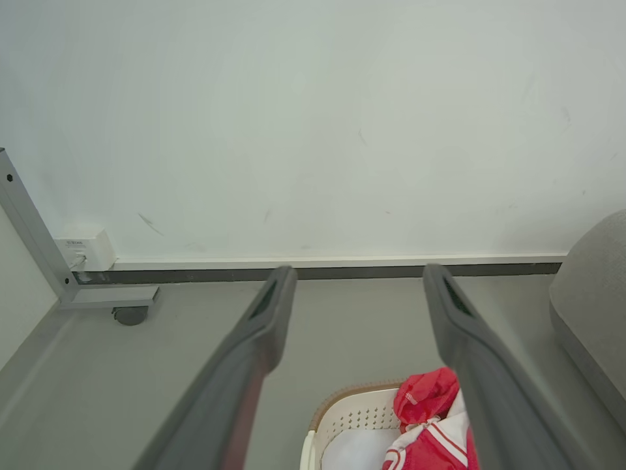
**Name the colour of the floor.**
The floor is grey.

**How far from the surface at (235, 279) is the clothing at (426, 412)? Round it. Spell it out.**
fifty-seven centimetres

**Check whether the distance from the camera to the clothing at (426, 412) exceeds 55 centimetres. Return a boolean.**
false

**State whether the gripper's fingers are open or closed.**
Open

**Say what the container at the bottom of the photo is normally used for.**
Holding laundry or other items

